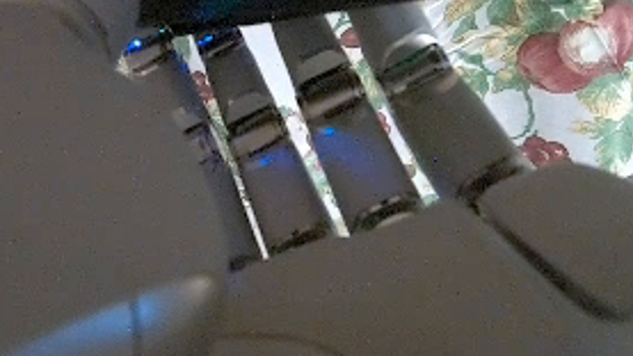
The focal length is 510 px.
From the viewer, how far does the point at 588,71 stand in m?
0.457

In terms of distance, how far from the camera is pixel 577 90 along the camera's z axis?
1.540ft

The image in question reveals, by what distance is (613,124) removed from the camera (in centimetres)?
48.2

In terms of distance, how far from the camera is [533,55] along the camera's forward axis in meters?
0.466

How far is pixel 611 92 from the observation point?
18.34 inches

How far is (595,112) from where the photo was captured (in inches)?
18.79
